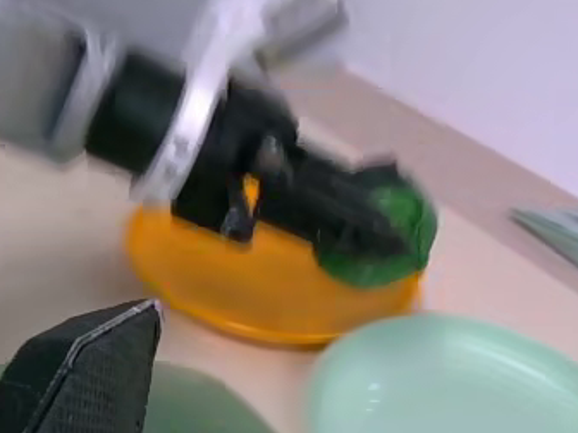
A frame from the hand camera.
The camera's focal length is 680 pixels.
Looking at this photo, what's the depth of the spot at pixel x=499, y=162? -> 75.0 cm
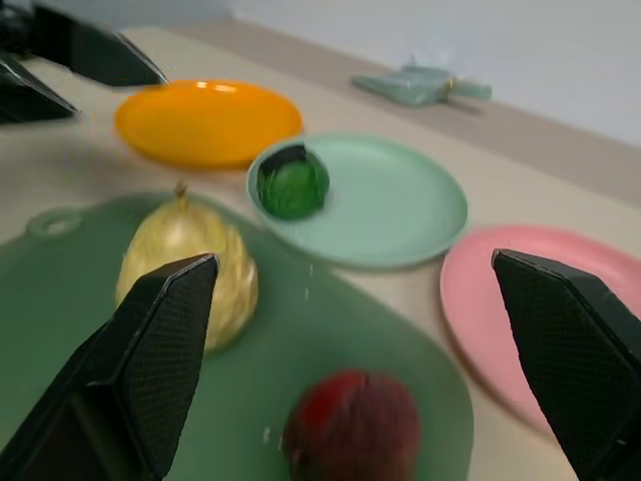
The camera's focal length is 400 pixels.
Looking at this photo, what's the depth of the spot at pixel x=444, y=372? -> 23.6 cm
